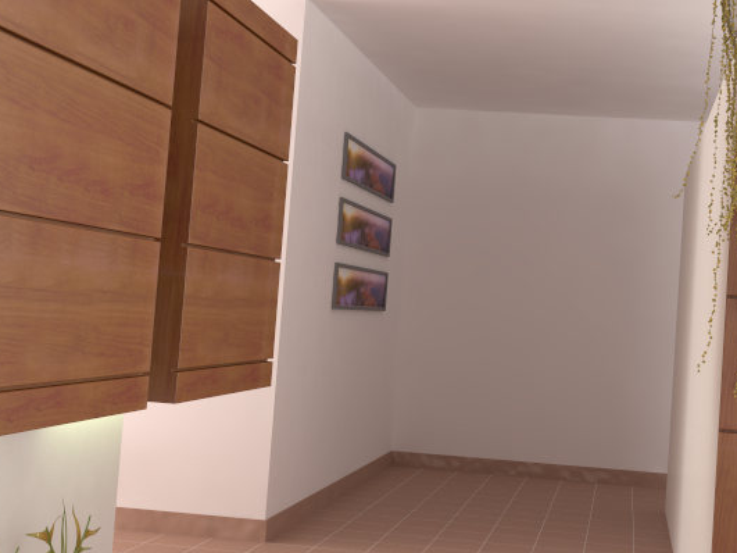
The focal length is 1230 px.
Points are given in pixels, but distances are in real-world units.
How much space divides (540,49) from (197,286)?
3428 millimetres

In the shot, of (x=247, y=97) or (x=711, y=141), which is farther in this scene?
(x=711, y=141)

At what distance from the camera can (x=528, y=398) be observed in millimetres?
8411

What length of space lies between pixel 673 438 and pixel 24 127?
4.88 meters

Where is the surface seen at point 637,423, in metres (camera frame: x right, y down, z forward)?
(1.83, 1.00, 8.25)

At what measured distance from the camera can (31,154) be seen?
2517 millimetres

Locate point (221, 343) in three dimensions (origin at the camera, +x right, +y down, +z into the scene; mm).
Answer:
(-434, 199, 3736)

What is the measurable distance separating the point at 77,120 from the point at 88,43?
17cm

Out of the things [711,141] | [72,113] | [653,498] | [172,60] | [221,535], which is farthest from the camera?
[653,498]

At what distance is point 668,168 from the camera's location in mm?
8265

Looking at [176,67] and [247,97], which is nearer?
[176,67]

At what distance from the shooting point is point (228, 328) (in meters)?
3.79

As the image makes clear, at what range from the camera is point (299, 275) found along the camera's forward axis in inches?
234

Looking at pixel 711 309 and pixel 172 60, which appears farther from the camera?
pixel 711 309

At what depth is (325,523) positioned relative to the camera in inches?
245

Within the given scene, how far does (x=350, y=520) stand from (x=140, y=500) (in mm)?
1113

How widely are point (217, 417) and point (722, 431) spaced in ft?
8.97

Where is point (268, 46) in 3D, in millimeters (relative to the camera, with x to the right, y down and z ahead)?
(-318, -737, 3979)

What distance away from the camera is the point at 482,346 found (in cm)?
849

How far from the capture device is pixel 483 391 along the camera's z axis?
27.8 ft

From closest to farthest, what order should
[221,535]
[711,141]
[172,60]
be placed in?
[172,60]
[711,141]
[221,535]

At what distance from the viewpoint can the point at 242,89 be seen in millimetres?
3753

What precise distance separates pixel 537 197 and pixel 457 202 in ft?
1.85
